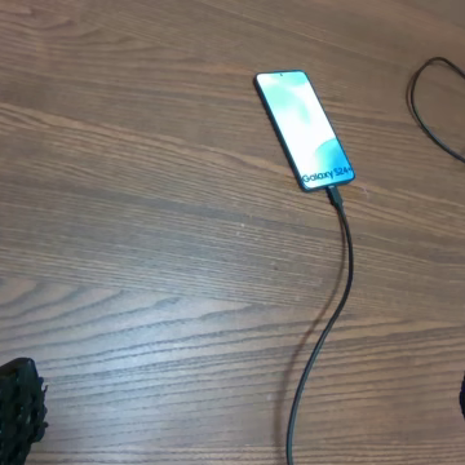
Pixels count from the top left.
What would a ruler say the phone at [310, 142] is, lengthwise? 156 mm
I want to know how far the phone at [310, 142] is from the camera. 485 mm
